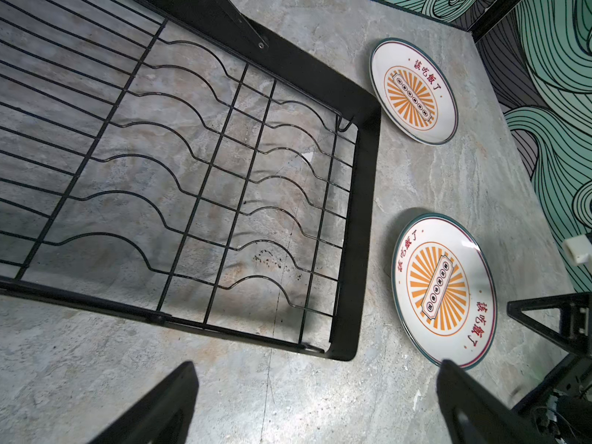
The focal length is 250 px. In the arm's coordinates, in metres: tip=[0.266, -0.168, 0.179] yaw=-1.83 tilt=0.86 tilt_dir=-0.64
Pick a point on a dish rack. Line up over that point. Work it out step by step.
Dish rack: pixel (363, 230)
Spot straight below the gripper: (244, 338)
Offset right in the image ~ 0.100 m
Offset up in the image ~ 0.096 m
Image right, in the arm's axes = (cos(yaw), sin(yaw)) = (cos(-1.83), sin(-1.83)) = (-0.256, -0.967)
Image up, in the arm's axes = (-sin(yaw), cos(yaw)) = (0.967, -0.256)
Move = offset right * image right + offset up * image up = 0.100 * (-0.256, -0.967) + 0.096 * (0.967, -0.256) = (0.067, -0.121) m
New position = tip + move = (0.266, -0.168) + (0.067, -0.121) = (0.333, -0.289) m
Length of the move = sqrt(0.067**2 + (-0.121)**2) = 0.138 m
Lined up before moving (within 0.02 m)? 0.138 >= 0.02, so no
